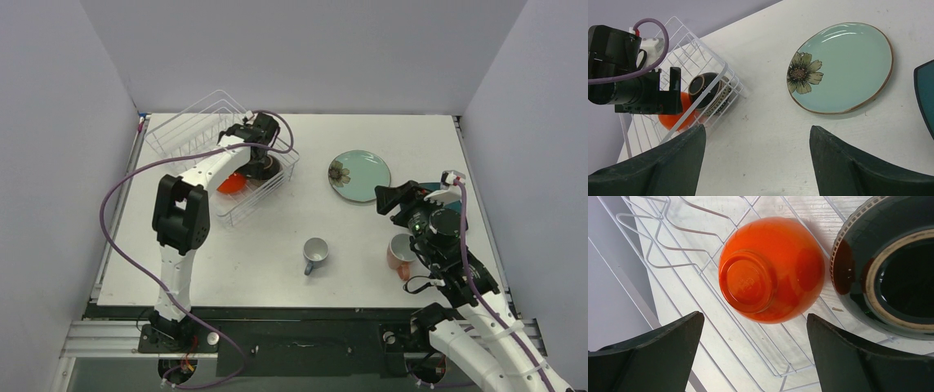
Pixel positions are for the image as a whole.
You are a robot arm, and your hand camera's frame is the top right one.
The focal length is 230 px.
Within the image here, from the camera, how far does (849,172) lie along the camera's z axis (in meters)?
0.083

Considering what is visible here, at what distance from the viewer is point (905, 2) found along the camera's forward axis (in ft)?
1.424

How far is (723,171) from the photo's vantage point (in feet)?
1.609

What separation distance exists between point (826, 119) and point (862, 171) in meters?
0.353

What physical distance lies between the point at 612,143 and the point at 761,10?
68.0 centimetres

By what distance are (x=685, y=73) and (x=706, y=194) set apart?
0.412 meters

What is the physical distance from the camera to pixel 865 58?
42.2 centimetres

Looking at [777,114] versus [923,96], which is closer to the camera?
[923,96]

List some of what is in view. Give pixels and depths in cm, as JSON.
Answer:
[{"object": "rack", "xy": [693, 54], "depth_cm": 78.2}]

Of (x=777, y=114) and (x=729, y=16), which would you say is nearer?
(x=777, y=114)

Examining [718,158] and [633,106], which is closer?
[633,106]

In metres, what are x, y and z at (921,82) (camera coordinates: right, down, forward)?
(0.237, -0.024, 0.336)

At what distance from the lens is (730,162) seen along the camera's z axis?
0.492 m

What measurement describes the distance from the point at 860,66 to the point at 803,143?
0.176 metres

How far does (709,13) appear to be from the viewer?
724 mm

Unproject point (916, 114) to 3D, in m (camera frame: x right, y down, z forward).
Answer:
(0.233, 0.025, 0.339)

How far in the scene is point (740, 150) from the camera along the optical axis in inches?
19.36

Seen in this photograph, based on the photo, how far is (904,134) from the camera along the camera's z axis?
337mm
